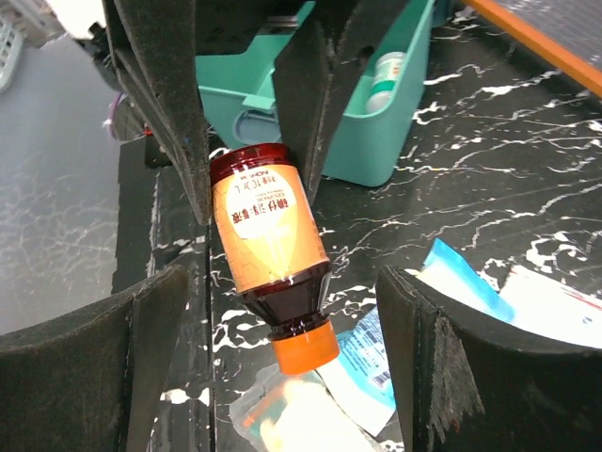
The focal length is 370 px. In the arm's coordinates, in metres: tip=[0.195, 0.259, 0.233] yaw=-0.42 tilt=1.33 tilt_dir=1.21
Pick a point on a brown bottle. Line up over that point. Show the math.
Brown bottle: at (278, 263)
Where the gripper would land: (282, 272)
Error right in the image ≈ -0.002 m
Error up in the image ≈ 0.004 m
Image right, in the arm's axes = (cos(yaw), sin(yaw)) = (cos(-0.42), sin(-0.42)) = (0.913, -0.408)
Image up, in the arm's axes = (-sin(yaw), cos(yaw)) = (0.408, 0.913)
Move = error right * image right + error up * image up = -0.002 * (0.913, -0.408) + 0.004 * (0.408, 0.913) = (0.000, 0.004) m
Goal = tip + move = (0.195, 0.259) + (0.000, 0.004) = (0.195, 0.263) m
Distance to move = sqrt(0.000^2 + 0.004^2) = 0.004 m
Lined up to begin with (within 0.02 m)? 0.004 < 0.02, so yes
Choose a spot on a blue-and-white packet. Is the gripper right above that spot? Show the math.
Blue-and-white packet: at (356, 379)
Where the gripper would land: (282, 272)
Error right in the image ≈ 0.008 m
Error up in the image ≈ -0.031 m
Image right, in the arm's axes = (cos(yaw), sin(yaw)) = (cos(-0.42), sin(-0.42)) = (0.913, -0.408)
Image up, in the arm's axes = (-sin(yaw), cos(yaw)) = (0.408, 0.913)
Move = error right * image right + error up * image up = 0.008 * (0.913, -0.408) + (-0.031) * (0.408, 0.913) = (-0.005, -0.032) m
Goal = tip + move = (0.195, 0.259) + (-0.005, -0.032) = (0.190, 0.227) m
Distance to move = sqrt((-0.005)^2 + (-0.032)^2) = 0.032 m
Lined up (within 0.02 m)? 0.032 >= 0.02, so no
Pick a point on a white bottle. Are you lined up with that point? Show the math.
White bottle: at (388, 70)
Where the gripper would land: (282, 272)
Error right in the image ≈ 0.068 m
Error up in the image ≈ 0.266 m
Image right, in the arm's axes = (cos(yaw), sin(yaw)) = (cos(-0.42), sin(-0.42)) = (0.913, -0.408)
Image up, in the arm's axes = (-sin(yaw), cos(yaw)) = (0.408, 0.913)
Move = error right * image right + error up * image up = 0.068 * (0.913, -0.408) + 0.266 * (0.408, 0.913) = (0.171, 0.215) m
Goal = tip + move = (0.195, 0.259) + (0.171, 0.215) = (0.366, 0.474) m
Distance to move = sqrt(0.171^2 + 0.215^2) = 0.275 m
Lined up (within 0.02 m)? 0.275 >= 0.02, so no
